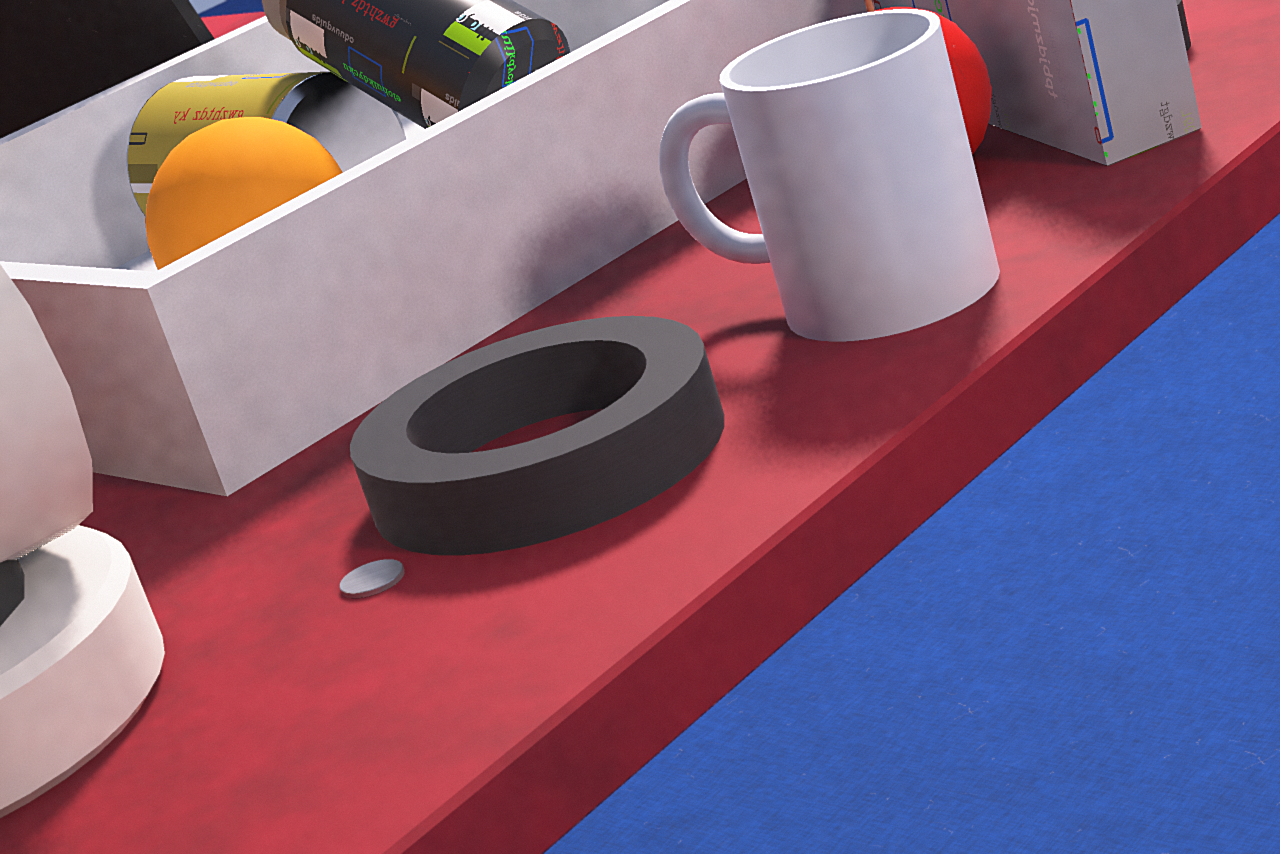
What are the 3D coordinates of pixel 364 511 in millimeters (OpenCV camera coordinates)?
(-85, 26, 742)

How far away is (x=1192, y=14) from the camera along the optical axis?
97.8 centimetres

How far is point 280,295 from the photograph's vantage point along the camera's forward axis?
79.6 centimetres

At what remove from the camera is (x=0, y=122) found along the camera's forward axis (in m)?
1.272

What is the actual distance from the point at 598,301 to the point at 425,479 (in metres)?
0.191

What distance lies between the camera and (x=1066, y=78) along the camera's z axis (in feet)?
2.759

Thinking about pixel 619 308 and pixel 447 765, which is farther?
pixel 619 308

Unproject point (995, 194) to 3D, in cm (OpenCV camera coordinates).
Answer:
(12.5, -8.2, 84.5)

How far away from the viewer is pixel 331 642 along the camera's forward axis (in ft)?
2.171

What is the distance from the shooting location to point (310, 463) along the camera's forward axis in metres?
0.793

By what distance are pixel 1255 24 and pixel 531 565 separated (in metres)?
0.431

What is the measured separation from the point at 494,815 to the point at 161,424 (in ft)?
0.891

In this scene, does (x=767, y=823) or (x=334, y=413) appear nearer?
(x=334, y=413)

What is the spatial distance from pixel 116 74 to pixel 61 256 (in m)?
0.154

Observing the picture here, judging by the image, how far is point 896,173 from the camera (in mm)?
733

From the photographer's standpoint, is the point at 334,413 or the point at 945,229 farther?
the point at 334,413

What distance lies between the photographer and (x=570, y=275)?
2.903ft
